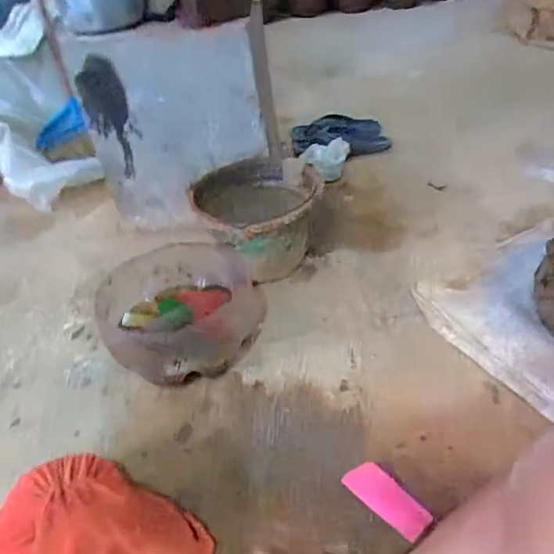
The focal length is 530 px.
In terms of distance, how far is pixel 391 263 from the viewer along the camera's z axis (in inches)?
39.56

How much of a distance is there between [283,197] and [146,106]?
12.82 inches

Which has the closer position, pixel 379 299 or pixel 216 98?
pixel 379 299

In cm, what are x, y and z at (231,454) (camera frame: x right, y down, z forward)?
(-6.1, 23.5, 70.4)

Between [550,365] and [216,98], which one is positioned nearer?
[550,365]

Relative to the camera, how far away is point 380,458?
2.281 ft

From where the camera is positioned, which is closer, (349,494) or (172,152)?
(349,494)

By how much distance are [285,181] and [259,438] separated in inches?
20.80

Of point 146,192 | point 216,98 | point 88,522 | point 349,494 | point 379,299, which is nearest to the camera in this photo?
point 88,522

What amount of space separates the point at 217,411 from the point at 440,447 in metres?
0.312

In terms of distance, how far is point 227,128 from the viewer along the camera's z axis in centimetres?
110.1

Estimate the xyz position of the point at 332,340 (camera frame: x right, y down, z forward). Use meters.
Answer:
(0.089, 0.102, 0.853)

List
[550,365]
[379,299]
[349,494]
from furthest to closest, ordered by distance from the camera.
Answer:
[379,299] → [550,365] → [349,494]

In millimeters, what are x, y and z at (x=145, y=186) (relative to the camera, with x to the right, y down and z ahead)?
(-289, -200, 1172)

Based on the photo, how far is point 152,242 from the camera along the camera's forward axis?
117.0 centimetres

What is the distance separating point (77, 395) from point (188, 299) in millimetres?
244

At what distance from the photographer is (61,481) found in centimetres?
61.0

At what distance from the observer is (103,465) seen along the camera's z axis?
65.5 centimetres

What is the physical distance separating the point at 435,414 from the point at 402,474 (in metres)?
0.106

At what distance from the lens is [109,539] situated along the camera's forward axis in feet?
1.845

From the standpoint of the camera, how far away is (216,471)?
678mm

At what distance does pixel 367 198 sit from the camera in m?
1.148

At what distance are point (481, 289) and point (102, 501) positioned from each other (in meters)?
0.653
